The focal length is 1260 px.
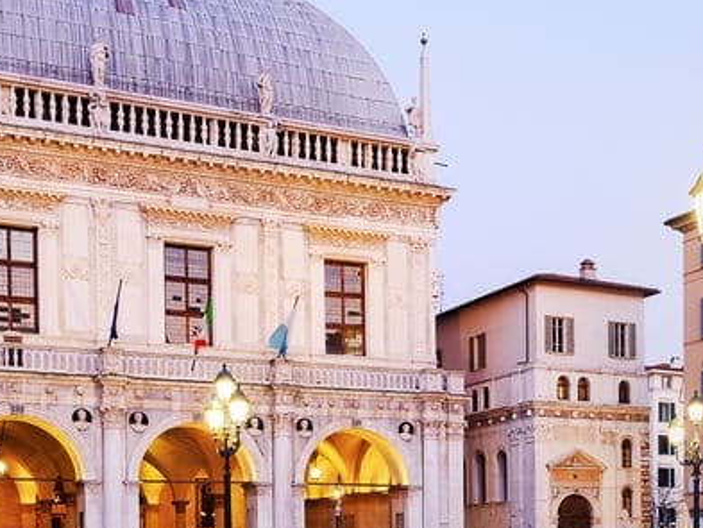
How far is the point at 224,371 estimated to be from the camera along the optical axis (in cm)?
2782

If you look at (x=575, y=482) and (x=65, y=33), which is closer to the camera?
(x=65, y=33)

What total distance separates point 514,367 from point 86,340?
74.2ft

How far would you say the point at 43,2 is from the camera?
4733 cm

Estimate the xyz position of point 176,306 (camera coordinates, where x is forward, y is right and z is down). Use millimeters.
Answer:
(46500, -6511, 1593)

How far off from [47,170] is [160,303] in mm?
6189

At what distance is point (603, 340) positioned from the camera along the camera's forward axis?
196 ft

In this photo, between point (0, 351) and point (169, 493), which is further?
point (169, 493)

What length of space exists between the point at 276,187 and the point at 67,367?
10740 mm

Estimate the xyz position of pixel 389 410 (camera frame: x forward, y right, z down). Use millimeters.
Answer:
(48480, 1435, 5653)

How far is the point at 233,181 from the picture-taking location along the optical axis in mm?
47099

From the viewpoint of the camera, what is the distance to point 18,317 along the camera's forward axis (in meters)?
43.5

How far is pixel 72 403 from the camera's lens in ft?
141

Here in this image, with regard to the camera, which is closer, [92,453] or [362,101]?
[92,453]

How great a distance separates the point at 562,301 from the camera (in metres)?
58.7

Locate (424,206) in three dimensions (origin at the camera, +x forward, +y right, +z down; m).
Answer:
(50.84, 2.93, -2.29)

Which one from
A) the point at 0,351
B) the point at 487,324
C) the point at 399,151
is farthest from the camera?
the point at 487,324

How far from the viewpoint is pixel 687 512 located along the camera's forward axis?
4049cm

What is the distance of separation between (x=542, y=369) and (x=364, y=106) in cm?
1466

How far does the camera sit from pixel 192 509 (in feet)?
173

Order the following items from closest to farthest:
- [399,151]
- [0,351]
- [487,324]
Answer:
1. [0,351]
2. [399,151]
3. [487,324]

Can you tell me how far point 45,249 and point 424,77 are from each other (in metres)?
17.9

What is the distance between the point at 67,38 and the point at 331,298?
555 inches
